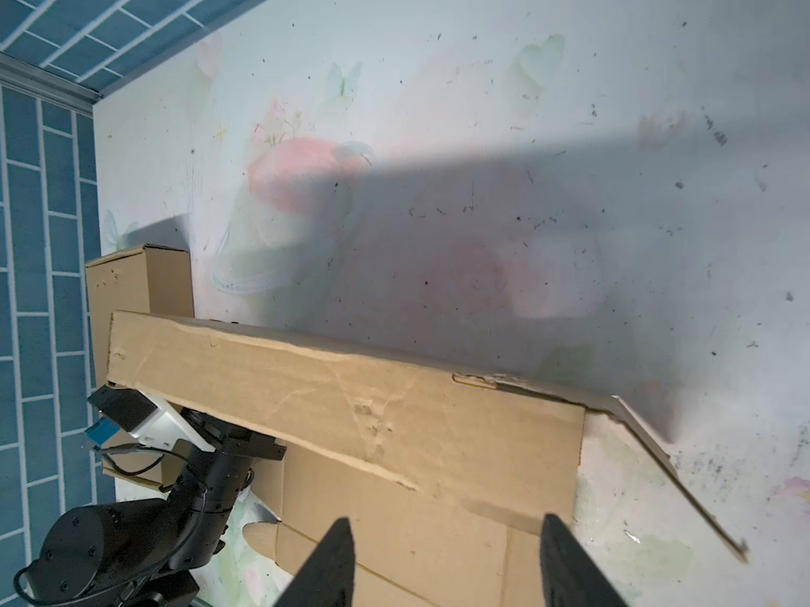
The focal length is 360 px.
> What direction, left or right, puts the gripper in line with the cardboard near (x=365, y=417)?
Left.
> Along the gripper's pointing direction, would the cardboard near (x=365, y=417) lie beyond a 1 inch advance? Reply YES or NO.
YES.
